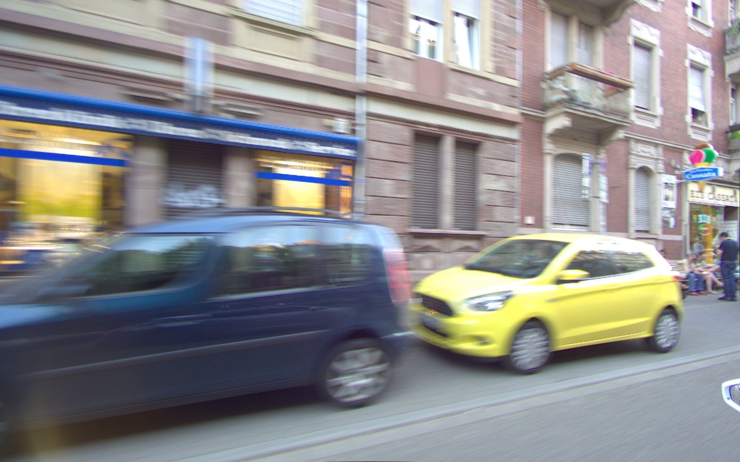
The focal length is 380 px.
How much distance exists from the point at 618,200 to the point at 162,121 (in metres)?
11.8

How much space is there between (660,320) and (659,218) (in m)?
8.79

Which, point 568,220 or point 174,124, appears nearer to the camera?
point 174,124

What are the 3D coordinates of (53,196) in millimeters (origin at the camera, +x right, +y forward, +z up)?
(-5009, 5953, 554)

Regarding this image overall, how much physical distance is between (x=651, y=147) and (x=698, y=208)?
4138 millimetres

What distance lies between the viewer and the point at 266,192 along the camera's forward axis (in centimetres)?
1407

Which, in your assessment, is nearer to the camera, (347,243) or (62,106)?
(347,243)

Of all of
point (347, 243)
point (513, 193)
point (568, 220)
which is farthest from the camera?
point (568, 220)

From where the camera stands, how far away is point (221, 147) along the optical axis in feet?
21.5

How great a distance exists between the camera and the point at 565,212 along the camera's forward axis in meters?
10.5

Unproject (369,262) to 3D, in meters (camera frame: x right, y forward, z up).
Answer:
(-0.03, 3.38, -0.25)

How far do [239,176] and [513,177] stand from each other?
6334 millimetres

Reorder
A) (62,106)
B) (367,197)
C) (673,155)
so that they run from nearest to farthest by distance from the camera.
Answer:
(62,106) < (367,197) < (673,155)

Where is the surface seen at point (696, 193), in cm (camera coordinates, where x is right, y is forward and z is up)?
(1110, 1300, 134)

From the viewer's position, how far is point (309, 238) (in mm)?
3172

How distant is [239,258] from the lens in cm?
310

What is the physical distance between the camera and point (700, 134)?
13240mm

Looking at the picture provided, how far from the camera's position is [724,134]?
13.8 metres

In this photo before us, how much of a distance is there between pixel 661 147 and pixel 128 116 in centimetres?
1441

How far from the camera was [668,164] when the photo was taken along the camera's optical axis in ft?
40.3

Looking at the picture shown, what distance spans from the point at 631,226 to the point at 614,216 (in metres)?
1.14

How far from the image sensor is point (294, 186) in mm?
7617

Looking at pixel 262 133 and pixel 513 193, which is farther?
pixel 513 193
